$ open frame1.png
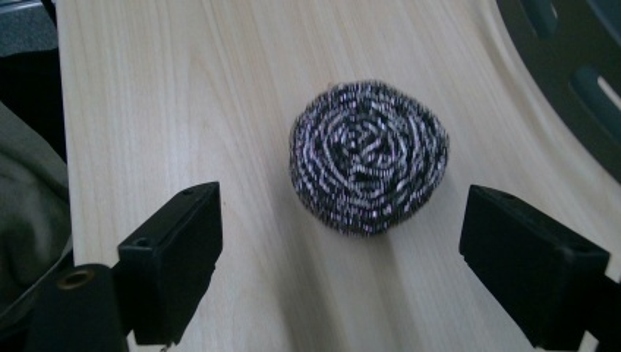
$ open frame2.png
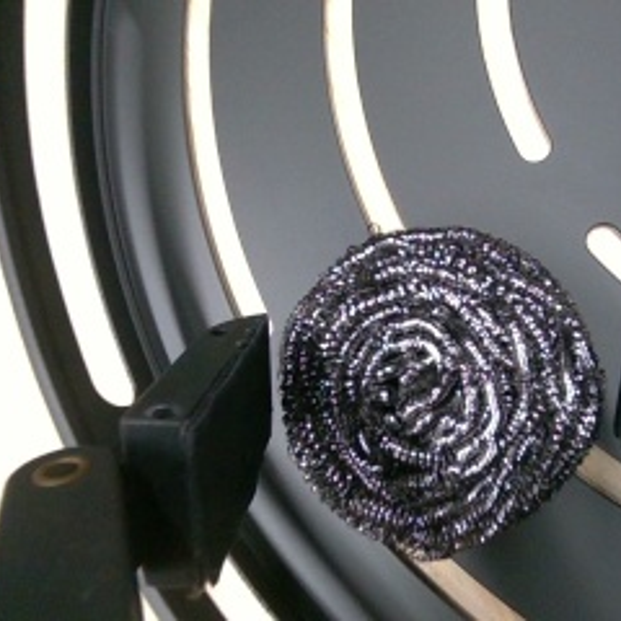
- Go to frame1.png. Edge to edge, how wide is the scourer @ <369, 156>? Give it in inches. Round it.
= 2
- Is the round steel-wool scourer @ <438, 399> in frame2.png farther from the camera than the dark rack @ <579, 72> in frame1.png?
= no
